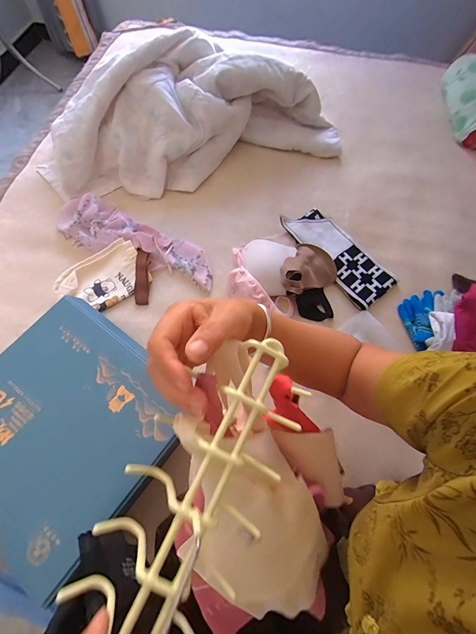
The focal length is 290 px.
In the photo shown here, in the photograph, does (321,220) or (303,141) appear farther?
(303,141)

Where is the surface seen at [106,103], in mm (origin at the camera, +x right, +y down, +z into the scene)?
(-326, -531, 716)

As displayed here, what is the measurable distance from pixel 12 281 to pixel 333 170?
0.920 metres

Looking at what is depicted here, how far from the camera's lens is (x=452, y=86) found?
94.5 centimetres

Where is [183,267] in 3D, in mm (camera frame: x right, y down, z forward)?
(-130, -119, 693)

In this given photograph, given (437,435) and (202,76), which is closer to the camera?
(437,435)

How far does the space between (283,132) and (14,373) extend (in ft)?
3.036

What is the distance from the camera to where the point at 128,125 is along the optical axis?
2.411 feet

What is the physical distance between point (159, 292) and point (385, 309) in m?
0.546

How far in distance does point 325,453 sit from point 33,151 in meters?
1.104

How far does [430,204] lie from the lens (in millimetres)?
795

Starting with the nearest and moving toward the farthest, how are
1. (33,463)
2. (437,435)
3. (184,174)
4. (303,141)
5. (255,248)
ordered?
(437,435), (33,463), (255,248), (184,174), (303,141)

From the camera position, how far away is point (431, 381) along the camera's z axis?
235 millimetres

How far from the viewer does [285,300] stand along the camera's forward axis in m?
0.678

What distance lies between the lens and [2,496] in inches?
16.60

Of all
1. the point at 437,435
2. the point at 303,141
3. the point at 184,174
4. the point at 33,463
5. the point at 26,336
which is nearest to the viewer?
the point at 437,435

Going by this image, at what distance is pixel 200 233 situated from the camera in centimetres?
76.7

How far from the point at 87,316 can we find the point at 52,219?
1.294 ft

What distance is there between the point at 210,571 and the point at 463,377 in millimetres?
314

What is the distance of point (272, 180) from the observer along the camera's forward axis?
0.834 metres

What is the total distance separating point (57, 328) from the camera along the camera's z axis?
0.517 meters

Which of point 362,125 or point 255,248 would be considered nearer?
point 255,248

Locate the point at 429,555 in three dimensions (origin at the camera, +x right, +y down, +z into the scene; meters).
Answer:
(0.138, 0.173, 0.209)
